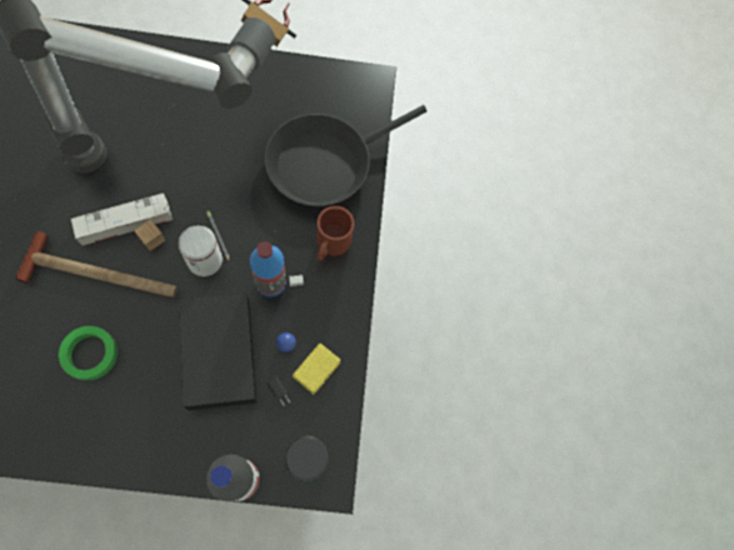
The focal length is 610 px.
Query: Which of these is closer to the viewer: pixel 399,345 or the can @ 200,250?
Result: the can @ 200,250
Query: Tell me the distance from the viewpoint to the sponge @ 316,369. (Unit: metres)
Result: 1.26 m
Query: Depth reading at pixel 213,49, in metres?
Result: 1.54 m
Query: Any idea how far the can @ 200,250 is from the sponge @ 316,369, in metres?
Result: 0.34 m
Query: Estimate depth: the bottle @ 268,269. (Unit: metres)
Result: 1.20 m
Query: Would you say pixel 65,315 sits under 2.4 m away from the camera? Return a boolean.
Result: true
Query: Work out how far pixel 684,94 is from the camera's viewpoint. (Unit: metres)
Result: 2.55 m
